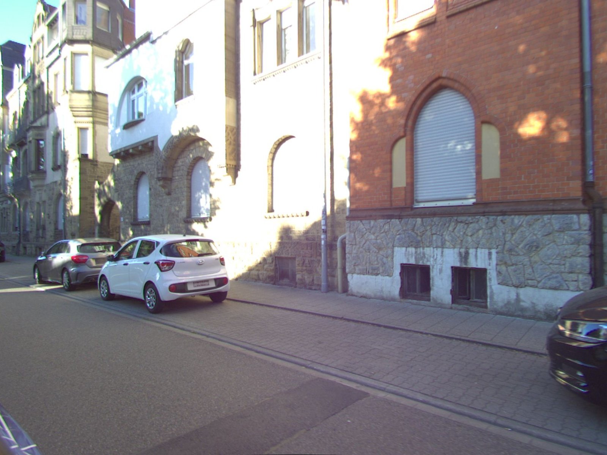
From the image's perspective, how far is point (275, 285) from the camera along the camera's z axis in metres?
10.3

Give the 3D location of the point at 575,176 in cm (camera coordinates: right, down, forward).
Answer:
(412, -75, 580)

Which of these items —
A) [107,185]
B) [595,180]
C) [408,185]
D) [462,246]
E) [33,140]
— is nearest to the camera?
[595,180]

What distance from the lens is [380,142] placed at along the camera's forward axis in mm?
7962

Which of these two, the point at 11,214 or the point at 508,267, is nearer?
the point at 508,267

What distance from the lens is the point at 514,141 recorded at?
632cm

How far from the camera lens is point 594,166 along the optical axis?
573 cm

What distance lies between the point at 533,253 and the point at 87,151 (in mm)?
22125

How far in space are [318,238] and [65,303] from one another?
6.04 metres

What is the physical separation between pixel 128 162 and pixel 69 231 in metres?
7.89

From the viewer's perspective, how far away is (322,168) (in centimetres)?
894

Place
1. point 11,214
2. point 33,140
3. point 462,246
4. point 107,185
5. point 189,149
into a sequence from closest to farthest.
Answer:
point 462,246, point 189,149, point 107,185, point 33,140, point 11,214

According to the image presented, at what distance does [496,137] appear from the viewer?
6.56 metres

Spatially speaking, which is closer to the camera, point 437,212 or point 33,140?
point 437,212

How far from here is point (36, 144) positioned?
24.3 m

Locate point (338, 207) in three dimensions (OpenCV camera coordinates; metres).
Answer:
(0.83, -0.45, 8.95)

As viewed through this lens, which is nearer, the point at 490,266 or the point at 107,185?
the point at 490,266

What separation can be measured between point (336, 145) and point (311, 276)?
317cm

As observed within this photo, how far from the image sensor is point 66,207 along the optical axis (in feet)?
70.2

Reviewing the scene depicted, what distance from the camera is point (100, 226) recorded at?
18.4 metres

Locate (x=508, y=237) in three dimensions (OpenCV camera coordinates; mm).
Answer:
(3390, 161, 6318)

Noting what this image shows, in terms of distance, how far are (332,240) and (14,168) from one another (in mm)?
32446

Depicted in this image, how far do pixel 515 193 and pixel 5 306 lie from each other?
10757 mm
